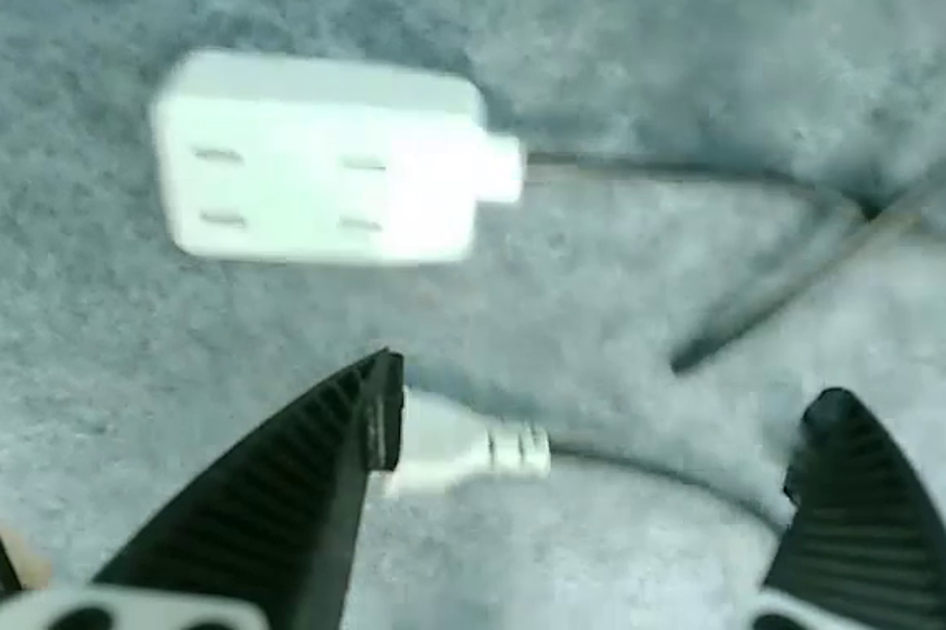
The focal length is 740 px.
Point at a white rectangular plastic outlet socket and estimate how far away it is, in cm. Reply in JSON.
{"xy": [321, 159], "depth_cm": 11.1}
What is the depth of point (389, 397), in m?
0.12
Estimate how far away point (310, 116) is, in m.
0.11
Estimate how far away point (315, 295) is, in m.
0.15
